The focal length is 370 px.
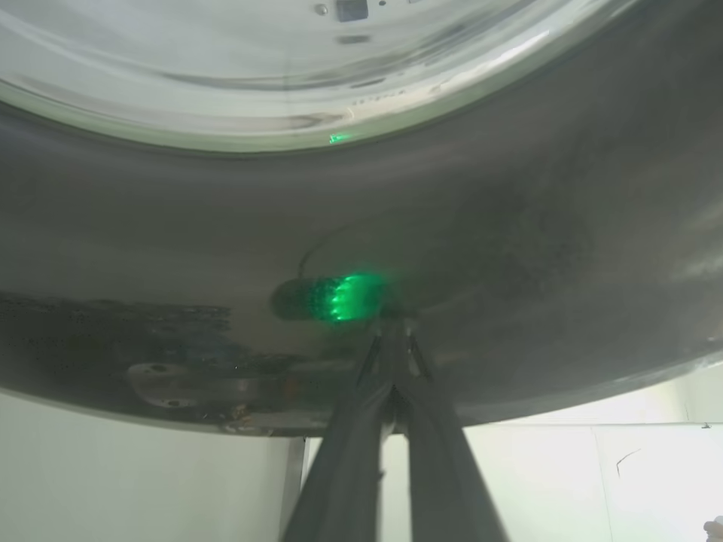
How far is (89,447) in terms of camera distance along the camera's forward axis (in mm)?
552

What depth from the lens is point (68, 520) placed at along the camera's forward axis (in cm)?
49.6

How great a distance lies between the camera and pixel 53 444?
0.502 meters

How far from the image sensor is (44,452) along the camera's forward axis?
0.488 m

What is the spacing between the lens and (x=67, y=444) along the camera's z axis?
520 millimetres

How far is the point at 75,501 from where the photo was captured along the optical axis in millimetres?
512

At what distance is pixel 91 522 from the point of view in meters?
0.525
